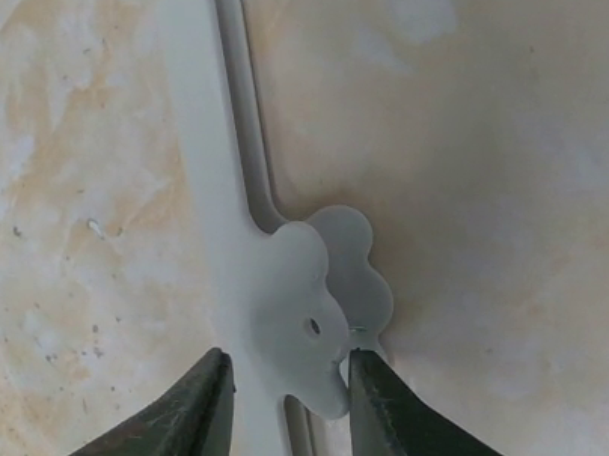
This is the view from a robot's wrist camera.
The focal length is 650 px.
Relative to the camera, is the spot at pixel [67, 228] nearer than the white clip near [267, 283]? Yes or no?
no

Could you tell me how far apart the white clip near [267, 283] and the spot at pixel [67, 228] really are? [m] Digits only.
0.068

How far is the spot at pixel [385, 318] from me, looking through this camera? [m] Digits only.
0.150

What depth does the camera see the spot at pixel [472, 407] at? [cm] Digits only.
15.0

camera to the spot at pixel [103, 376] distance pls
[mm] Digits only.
197

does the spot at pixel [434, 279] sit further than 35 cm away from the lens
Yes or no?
no

